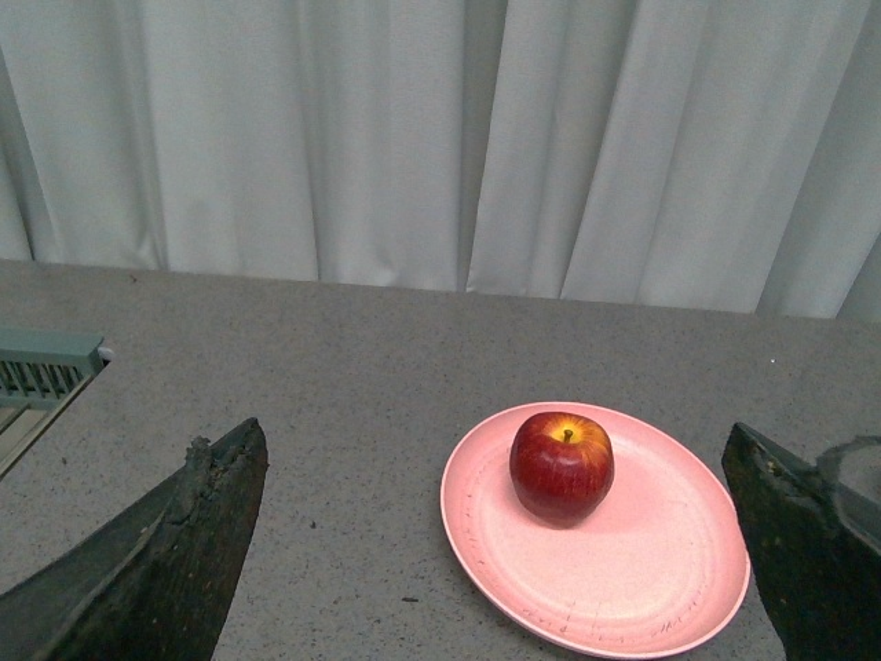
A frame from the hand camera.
> Say the plate at column 647, row 579 is blown leftward. Does it drift toward the edge or the middle of the image?
The middle.
> Panning which way, left or right, would be a mistake if you want the plate at column 647, row 579 centred in the shot?
Left.
